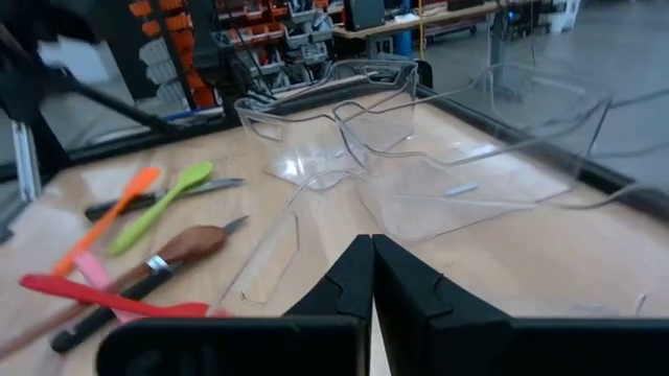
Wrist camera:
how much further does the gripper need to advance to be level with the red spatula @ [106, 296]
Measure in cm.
Moving straight along its axis, the tool tip reaches the level of the red spatula @ [106, 296] after 14.9 cm.
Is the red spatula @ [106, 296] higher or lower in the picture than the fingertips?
The red spatula @ [106, 296] is lower in the picture.
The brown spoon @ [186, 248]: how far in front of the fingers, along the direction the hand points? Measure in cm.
The fingertips would draw level with the brown spoon @ [186, 248] after a forward move of 21.2 cm.
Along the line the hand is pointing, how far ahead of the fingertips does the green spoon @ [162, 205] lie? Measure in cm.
The approach depth from the fingertips to the green spoon @ [162, 205] is about 32.2 cm.
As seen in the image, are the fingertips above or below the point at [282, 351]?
The fingertips appear above the point at [282, 351] in the image.
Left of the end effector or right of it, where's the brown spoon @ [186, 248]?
From the hand's current position, the brown spoon @ [186, 248] is to the left.
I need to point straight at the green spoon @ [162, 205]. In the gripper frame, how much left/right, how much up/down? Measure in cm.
To line the gripper up with the green spoon @ [162, 205] in its own frame, it should move 24.5 cm to the left and 12.2 cm down.
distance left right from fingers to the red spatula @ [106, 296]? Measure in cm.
The lateral offset of the red spatula @ [106, 296] from the gripper fingertips is 21.5 cm to the left.
